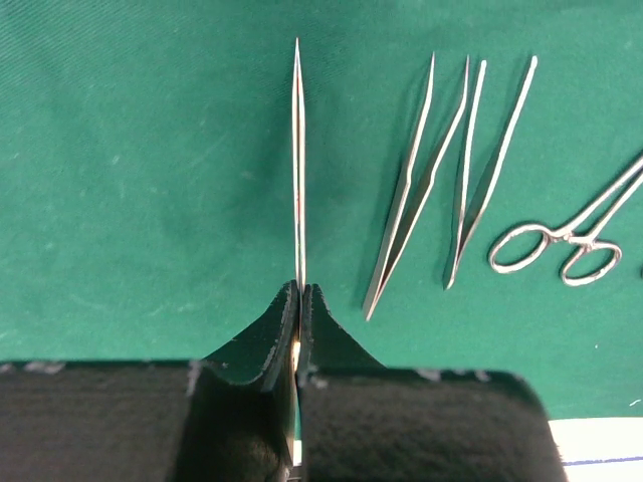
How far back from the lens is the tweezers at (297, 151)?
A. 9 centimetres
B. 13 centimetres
B
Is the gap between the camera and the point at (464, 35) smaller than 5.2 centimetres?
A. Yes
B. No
B
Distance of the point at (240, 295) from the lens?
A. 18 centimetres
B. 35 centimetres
A
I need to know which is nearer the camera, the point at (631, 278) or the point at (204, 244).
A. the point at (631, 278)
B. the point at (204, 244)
B
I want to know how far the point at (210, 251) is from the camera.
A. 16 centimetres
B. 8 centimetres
A
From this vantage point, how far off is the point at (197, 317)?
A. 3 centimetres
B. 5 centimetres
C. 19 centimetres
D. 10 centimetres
C
